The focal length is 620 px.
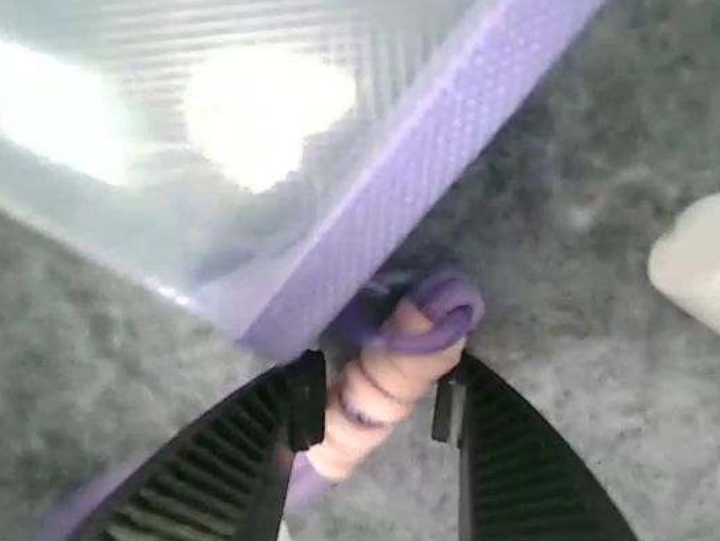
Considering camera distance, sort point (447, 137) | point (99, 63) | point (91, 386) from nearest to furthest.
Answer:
point (447, 137)
point (99, 63)
point (91, 386)

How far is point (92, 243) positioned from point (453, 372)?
0.234ft

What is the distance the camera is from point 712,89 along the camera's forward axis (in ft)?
0.34

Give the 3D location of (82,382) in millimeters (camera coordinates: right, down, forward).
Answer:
(-57, 23, 130)

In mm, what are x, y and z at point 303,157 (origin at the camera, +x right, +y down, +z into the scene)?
(-10, -20, 109)

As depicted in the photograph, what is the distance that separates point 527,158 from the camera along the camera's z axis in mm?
109

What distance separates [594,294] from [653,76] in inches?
1.63

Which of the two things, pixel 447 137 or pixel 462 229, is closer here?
pixel 447 137

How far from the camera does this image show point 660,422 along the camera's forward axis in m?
0.14

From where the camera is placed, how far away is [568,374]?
0.13 metres

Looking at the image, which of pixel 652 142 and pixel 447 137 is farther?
pixel 652 142

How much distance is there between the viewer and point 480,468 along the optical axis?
95 millimetres

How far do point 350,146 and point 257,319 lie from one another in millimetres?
36

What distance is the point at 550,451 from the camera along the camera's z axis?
9.6 centimetres

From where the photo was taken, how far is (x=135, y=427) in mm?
135

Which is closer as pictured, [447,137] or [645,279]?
[447,137]

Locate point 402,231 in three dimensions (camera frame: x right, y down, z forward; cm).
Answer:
(0.6, -0.6, 8.9)

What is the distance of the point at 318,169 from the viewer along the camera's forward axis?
11.0cm

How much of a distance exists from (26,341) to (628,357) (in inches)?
4.81

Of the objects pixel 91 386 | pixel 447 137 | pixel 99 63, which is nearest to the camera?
pixel 447 137

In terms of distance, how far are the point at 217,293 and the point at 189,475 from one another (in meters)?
0.04

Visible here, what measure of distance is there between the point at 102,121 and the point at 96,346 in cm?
4.6

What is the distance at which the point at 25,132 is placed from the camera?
0.354 feet
